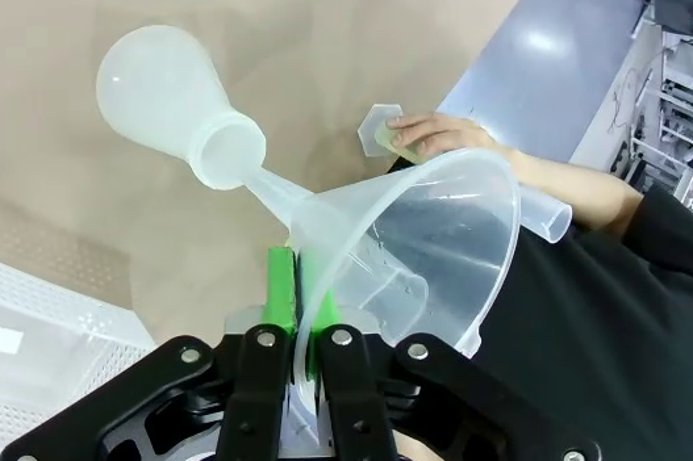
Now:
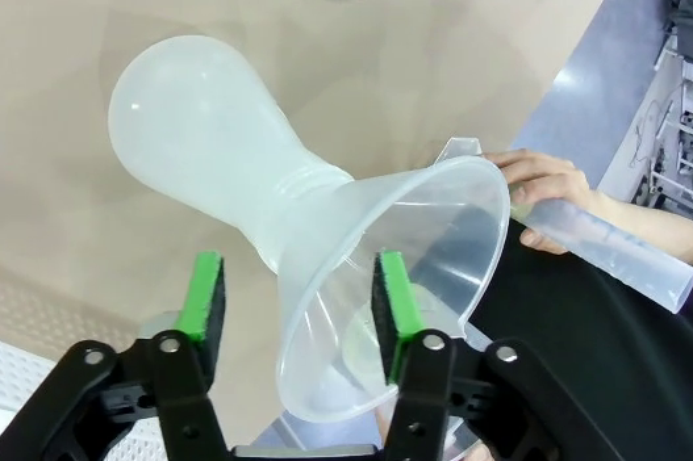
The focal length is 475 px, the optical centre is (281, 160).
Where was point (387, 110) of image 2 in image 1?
[319, 77]
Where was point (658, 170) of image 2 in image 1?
[638, 136]
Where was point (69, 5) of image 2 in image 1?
[64, 7]
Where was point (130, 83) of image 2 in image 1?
[112, 62]
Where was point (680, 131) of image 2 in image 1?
[661, 99]
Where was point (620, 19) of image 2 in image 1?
out of view
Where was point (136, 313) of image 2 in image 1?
[123, 241]
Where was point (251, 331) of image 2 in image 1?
[214, 260]
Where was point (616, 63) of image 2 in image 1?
[590, 31]
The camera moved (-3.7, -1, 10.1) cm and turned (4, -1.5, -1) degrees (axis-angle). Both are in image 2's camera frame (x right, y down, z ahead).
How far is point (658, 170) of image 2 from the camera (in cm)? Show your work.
Match in image 1: (638, 136)
Lens distortion: too large to triangulate
Depth by eye ≈ 402.1 cm
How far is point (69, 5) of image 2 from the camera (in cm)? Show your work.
Match in image 1: (64, 7)
Lens distortion: too large to triangulate
Depth by eye ≈ 25.0 cm
